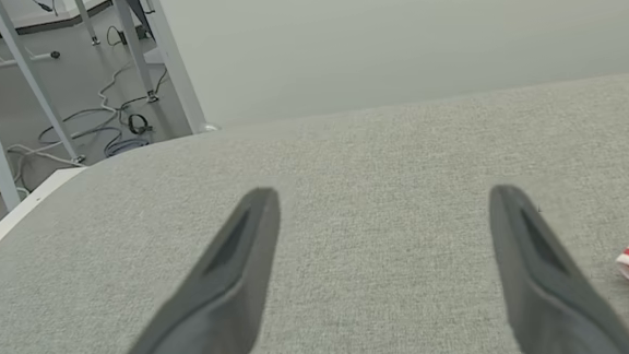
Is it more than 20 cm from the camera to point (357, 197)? yes
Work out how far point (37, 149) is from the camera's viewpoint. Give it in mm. 1687 mm
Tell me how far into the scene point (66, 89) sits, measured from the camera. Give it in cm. 217.3 cm
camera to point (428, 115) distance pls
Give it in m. 0.455 m
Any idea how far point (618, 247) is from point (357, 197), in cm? 16.3 cm
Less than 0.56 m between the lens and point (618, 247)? yes
